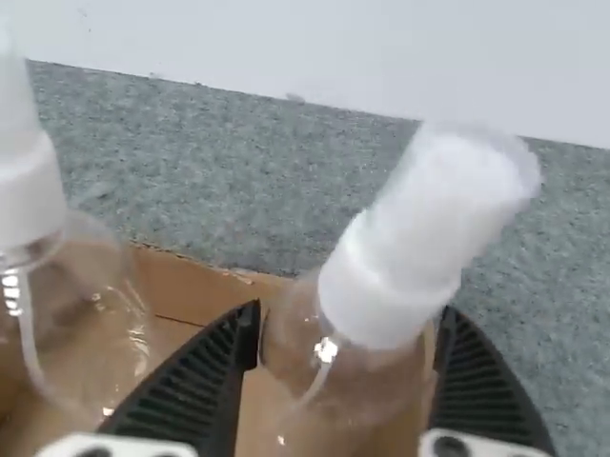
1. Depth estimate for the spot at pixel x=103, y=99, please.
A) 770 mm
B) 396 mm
B
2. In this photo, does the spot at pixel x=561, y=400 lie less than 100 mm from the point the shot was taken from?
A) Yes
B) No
B
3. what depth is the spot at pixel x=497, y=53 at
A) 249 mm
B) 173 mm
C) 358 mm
C
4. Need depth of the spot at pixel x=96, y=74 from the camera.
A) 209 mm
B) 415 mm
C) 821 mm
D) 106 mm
B
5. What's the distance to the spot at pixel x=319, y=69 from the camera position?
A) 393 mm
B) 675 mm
A
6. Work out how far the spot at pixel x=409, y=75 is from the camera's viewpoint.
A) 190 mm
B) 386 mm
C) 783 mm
B
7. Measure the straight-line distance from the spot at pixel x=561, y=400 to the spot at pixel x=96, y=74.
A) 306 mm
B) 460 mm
B
